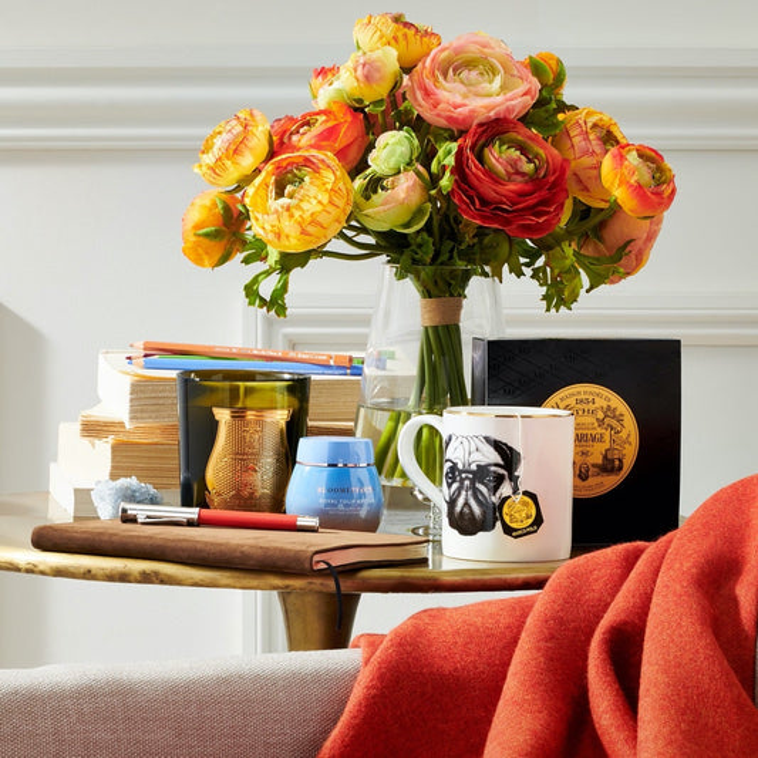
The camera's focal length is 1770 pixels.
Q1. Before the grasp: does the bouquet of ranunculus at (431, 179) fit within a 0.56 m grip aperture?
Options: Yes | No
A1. Yes

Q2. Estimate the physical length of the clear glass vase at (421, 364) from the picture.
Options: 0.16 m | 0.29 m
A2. 0.16 m

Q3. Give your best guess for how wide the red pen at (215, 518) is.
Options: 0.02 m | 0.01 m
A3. 0.01 m

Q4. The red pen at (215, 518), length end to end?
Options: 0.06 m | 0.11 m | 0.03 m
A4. 0.11 m

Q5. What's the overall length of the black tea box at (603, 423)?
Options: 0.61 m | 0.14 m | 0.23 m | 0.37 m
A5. 0.14 m

